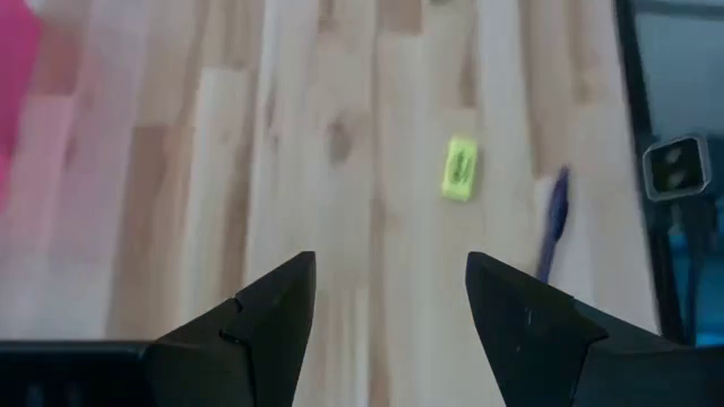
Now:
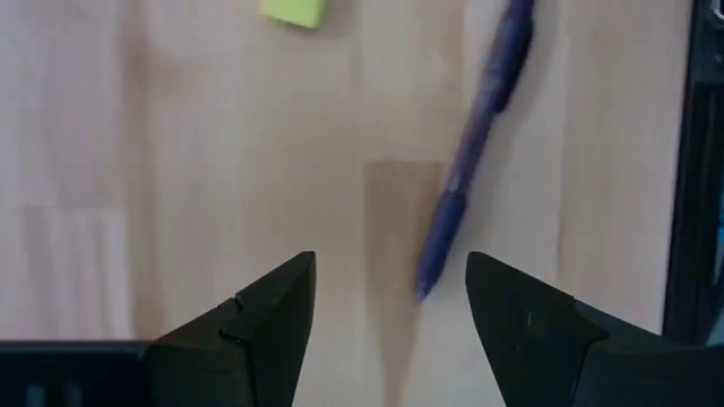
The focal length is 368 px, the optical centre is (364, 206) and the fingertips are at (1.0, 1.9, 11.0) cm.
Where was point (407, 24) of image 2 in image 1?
[507, 197]
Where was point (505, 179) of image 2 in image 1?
[564, 276]
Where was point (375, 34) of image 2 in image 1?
[493, 204]
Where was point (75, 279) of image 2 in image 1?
[338, 327]
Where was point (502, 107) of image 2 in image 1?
[558, 237]
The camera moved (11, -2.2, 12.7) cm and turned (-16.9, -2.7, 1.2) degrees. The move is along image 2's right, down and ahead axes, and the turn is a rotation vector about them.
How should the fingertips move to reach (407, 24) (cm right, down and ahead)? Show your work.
Same point in image 1: (507, 197)
Lens distortion: small
With the camera's turn undone = (507, 197) rotated by (16.9, 2.7, -1.2) degrees = (535, 79)
Shift in x = 535 - 407 = 128 px
Pixels from centre = 535 - 364 = 171 px
Depth = (focal length * move right - pixels from centre * move ahead) / shift = (368 * 11 - 171 * 12.7) / 128 = (4048 - 2171.7) / 128 = 1876.3 / 128 = 14.7 cm
Right of the camera = (x - centre x) * depth / focal length = (407 - 364) * 14.7 / 368 = 1.7 cm
Down from the camera = (y - centre y) * depth / focal length = (24 - 206) * 14.7 / 368 = -7.3 cm
From the fingertips = (right, down, depth) - fingertips = (1.7, -7.3, 14.7) - (1.0, 1.9, 11.0) = (0.7, -9.2, 3.7) cm
Between the fingers? no
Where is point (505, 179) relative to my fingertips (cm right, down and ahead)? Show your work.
Same point in image 1: (564, 276)
Lens distortion: small
With the camera's turn undone = (564, 276) rotated by (16.9, 2.7, -1.2) degrees = (585, 162)
Shift in x = 585 - 505 = 80 px
Pixels from centre = 585 - 364 = 221 px
Depth = (focal length * move right - pixels from centre * move ahead) / shift = (368 * 11 - 221 * 12.7) / 80 = (4048 - 2806.7) / 80 = 1241.3 / 80 = 15.5 cm
Right of the camera = (x - centre x) * depth / focal length = (505 - 364) * 15.5 / 368 = 5.9 cm
Down from the camera = (y - centre y) * depth / focal length = (179 - 206) * 15.5 / 368 = -1.1 cm
From the fingertips = (right, down, depth) - fingertips = (5.9, -1.1, 15.5) - (1.0, 1.9, 11.0) = (4.9, -3.0, 4.5) cm
Between the fingers? no
